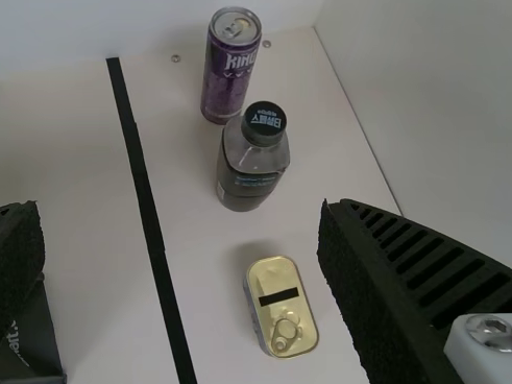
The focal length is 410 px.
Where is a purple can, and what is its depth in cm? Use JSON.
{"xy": [234, 32], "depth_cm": 42.4}
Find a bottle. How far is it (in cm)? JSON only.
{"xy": [254, 158], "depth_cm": 39.0}
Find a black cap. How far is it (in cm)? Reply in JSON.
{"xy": [264, 119], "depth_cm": 36.8}
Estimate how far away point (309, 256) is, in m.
0.490
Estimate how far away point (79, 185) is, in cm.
50.4
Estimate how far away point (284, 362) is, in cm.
44.0
